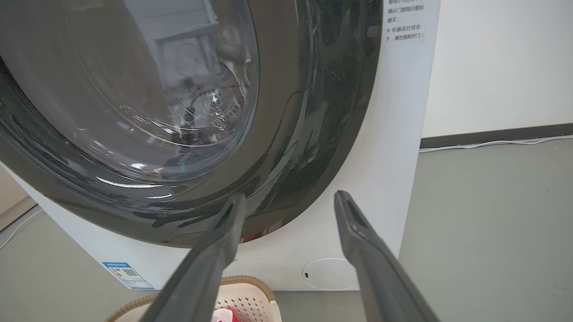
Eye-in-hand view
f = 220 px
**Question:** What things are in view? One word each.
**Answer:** Washer, basket, gripper, labels, floor, wall, cable

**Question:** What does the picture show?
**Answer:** A gripper's two dark fingers are in front of a white front-loading washing machine with a dark round door, with part of a basket below it on a grey floor.

**Question:** How far away from the viewer does the washer at pixel (393, 134) sit?
**Answer:** Somewhere near 21.0 cm.

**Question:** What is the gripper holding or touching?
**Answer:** The gripper's fingers are open and it isn't holding anything.

**Question:** Compute the depth of the spot at (75, 222) in camera coordinates.
**Answer:** The spot at (75, 222) sits about 35.3 cm away.

